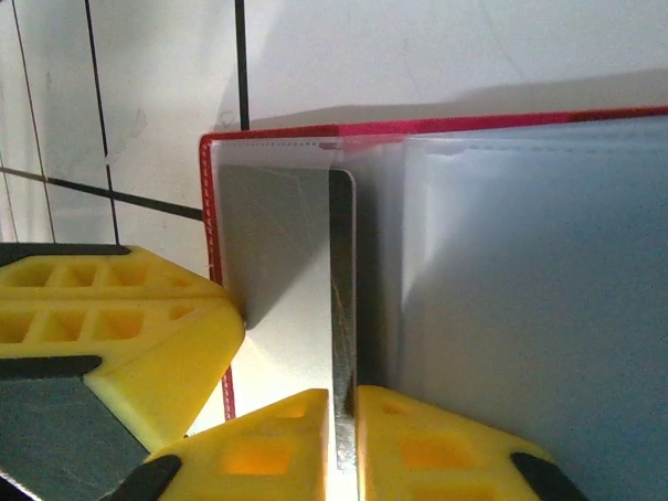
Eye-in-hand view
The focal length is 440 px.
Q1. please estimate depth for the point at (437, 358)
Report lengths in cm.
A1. 8.1

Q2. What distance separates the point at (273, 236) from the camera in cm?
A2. 11.0

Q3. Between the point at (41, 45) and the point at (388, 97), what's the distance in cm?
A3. 21.5

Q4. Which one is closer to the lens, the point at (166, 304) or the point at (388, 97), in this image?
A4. point at (388, 97)

